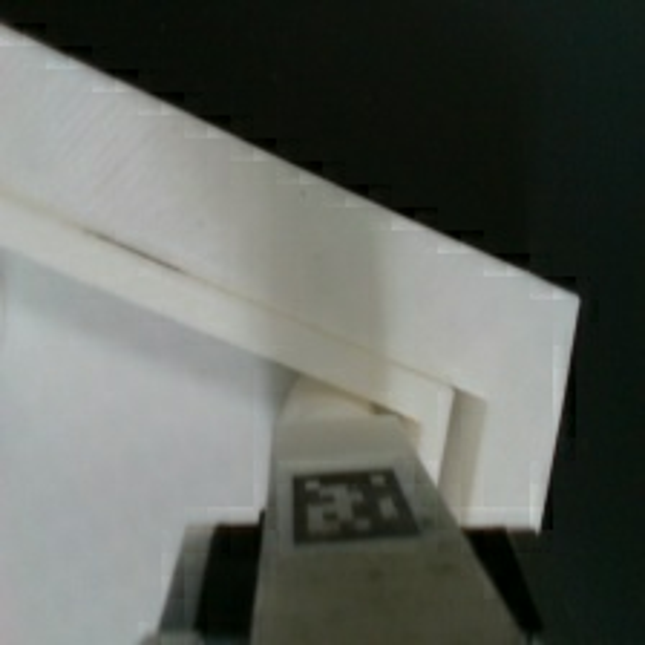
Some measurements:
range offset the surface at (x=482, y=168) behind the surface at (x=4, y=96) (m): 0.037
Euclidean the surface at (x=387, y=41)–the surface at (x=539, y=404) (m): 0.071
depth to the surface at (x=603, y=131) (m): 0.142
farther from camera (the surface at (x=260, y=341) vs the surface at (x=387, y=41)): surface at (x=387, y=41)
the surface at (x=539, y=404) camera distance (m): 0.120
